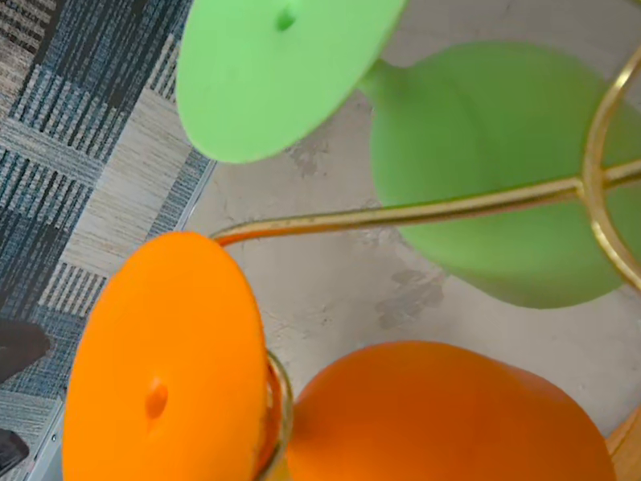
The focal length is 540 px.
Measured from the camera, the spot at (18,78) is 0.566 m away.
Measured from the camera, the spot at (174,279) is 0.124 m away.
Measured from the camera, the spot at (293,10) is 0.136 m away.
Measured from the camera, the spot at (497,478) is 0.170 m away.
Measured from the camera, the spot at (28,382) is 0.731 m away.
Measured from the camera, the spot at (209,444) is 0.101 m away.
